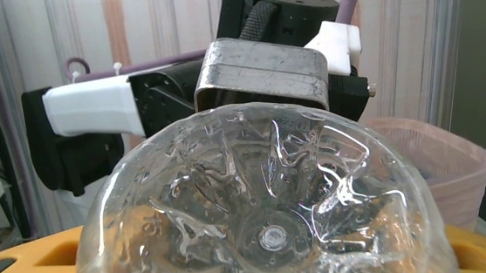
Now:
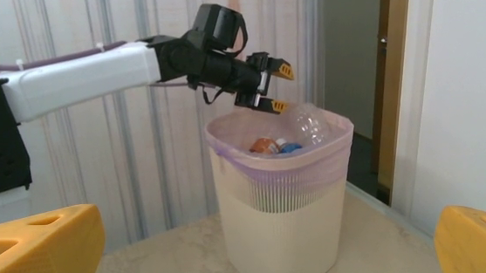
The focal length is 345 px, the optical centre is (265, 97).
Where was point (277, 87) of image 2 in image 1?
[395, 96]
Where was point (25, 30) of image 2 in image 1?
[157, 31]
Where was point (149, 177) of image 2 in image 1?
hidden
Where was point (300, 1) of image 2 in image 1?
[431, 1]
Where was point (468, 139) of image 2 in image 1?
out of view
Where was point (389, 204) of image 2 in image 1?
out of view
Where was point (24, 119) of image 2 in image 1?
moved
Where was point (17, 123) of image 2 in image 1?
moved
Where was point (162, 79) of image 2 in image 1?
moved
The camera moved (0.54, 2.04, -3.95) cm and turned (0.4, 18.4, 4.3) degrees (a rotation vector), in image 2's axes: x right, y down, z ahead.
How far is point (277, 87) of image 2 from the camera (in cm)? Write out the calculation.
Same point in image 1: (395, 96)
Lens distortion: small
With the camera's turn undone = (395, 96) rotated by (-0.4, -18.4, -4.3) degrees = (278, 93)
Parallax in y = 93 − 87 = 6 px, too small to triangulate
Depth ≈ 98.6 cm
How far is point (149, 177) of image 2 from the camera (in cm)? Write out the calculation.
Same point in image 1: hidden, so can't triangulate
Depth ≈ 85.2 cm
